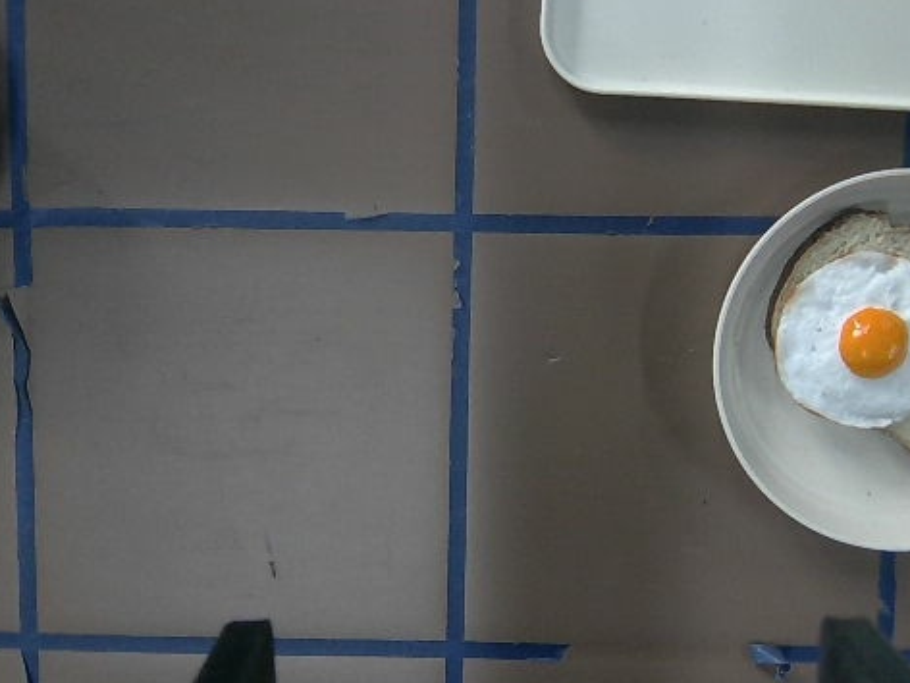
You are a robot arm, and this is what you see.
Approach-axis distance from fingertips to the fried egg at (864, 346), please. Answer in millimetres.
Close to 296 millimetres.
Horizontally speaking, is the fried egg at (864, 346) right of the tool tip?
Yes.
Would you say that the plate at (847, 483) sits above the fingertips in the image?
Yes.
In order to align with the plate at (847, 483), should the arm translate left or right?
Hmm, right.
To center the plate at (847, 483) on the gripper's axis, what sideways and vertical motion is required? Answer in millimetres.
Shift 191 millimetres to the right and 67 millimetres down.
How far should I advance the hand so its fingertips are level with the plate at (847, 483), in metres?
Roughly 0.323 metres ahead of the tips.
